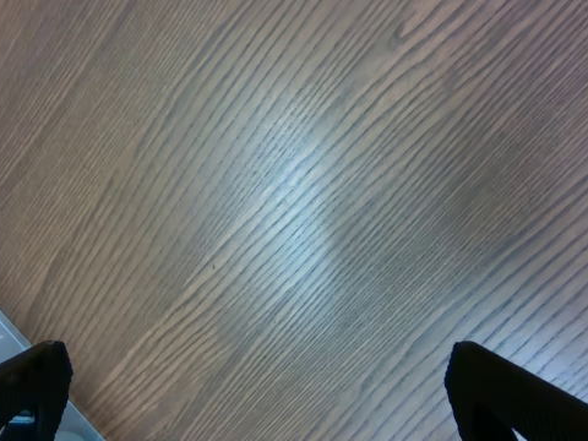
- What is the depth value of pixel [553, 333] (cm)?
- About 30.4 cm.
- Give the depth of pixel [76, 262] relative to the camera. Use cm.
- I'd say 38.0 cm.
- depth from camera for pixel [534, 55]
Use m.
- 0.291 m, roughly.
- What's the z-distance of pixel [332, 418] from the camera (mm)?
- Around 341 mm.
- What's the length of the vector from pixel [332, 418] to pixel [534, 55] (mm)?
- Approximately 316 mm.
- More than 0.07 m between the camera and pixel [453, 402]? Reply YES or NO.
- YES
